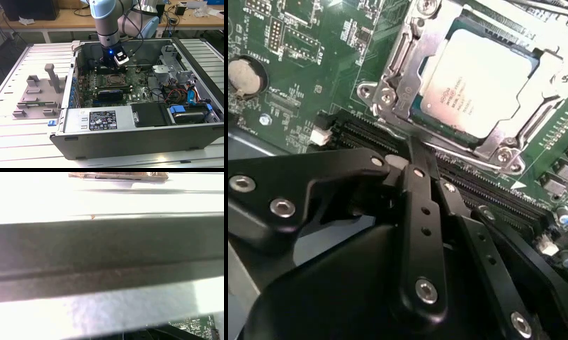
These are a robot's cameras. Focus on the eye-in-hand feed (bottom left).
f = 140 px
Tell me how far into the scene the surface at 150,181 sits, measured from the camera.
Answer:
Somewhere near 22.8 centimetres.
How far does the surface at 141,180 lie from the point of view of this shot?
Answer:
That's 22.5 centimetres.
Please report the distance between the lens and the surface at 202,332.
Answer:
The camera is 18.5 centimetres from the surface at 202,332.
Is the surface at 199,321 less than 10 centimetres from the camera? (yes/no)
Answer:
no
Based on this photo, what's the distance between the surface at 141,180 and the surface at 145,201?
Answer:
I'd say 3.5 centimetres.
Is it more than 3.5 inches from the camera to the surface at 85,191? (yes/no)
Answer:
yes
